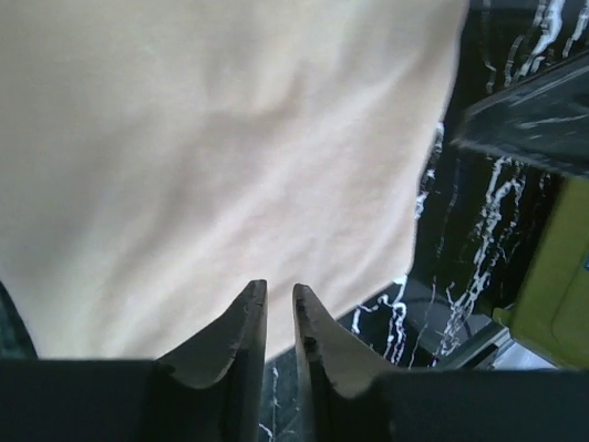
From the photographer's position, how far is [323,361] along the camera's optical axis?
8.0cm

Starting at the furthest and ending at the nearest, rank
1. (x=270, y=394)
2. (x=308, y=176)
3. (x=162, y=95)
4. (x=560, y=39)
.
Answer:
(x=560, y=39) > (x=270, y=394) > (x=308, y=176) > (x=162, y=95)

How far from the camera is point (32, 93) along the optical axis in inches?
5.01

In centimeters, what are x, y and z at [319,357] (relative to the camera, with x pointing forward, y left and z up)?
(8.2, -0.5, -2.6)

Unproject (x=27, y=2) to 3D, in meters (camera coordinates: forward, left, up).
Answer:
(0.119, 0.074, 0.060)

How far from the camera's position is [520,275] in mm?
546

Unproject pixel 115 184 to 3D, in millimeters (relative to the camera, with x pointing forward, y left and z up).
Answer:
(151, 63, 13)

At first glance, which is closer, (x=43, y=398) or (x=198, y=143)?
(x=43, y=398)

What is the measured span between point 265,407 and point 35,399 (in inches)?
11.51

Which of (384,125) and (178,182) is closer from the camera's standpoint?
(178,182)

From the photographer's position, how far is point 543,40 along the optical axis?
12.94 inches

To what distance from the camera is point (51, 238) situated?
14.7 cm

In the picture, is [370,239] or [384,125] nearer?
[384,125]

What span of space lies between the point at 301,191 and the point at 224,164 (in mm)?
48

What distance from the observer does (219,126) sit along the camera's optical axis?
0.550ft

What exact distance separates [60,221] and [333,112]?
0.401 ft

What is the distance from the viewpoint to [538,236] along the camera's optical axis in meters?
0.516

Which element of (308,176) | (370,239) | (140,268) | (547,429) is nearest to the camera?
(547,429)

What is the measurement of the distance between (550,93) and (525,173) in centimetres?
29.7

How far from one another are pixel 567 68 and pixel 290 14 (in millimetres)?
96

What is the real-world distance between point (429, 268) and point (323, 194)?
0.186 meters

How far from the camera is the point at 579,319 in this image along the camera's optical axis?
442 millimetres

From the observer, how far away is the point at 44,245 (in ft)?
0.482
